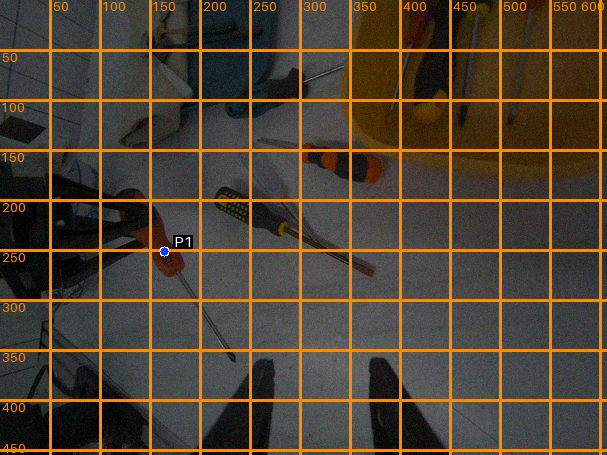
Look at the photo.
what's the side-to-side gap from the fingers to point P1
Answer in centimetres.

14.9 left

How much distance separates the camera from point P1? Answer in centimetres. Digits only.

24.0

